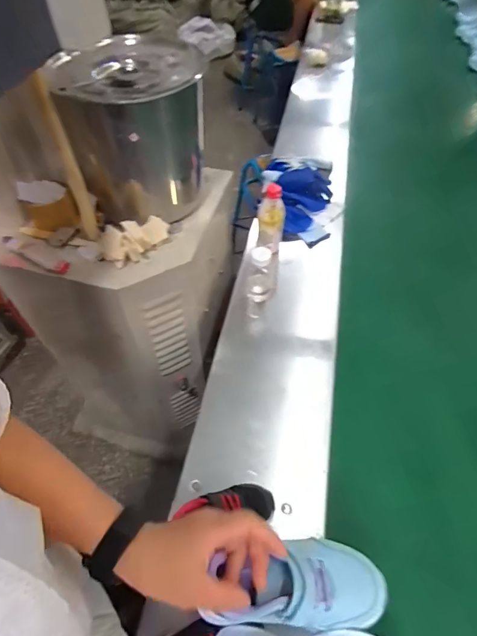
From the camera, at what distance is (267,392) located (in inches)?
30.17

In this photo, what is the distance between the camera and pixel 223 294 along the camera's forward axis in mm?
1008

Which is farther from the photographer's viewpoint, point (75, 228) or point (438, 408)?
point (438, 408)

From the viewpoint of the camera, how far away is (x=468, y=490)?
0.74 m

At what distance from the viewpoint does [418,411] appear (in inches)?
32.06

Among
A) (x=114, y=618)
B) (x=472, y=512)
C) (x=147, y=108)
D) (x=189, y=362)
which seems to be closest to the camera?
(x=114, y=618)

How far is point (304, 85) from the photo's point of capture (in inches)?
64.54

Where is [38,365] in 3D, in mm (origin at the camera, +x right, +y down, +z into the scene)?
(-877, 209, 1607)

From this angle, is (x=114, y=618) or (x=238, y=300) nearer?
(x=114, y=618)

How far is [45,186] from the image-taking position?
0.71 metres

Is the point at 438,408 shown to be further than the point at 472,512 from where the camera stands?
Yes

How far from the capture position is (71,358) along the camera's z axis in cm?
95.6

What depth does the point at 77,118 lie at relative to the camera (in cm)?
58.6

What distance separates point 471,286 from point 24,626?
885mm

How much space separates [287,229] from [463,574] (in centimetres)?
79.5

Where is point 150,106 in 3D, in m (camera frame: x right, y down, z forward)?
(-0.132, -0.315, 0.544)

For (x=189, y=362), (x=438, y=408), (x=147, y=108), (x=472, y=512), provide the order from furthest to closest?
1. (x=189, y=362)
2. (x=438, y=408)
3. (x=472, y=512)
4. (x=147, y=108)

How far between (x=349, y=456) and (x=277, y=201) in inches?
23.24

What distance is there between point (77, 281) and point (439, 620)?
0.86m

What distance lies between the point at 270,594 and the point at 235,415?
393mm

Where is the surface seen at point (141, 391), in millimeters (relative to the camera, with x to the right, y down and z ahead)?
(-273, 203, 1031)

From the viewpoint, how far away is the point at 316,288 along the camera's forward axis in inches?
91.85

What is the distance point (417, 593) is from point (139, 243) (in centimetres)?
79.8
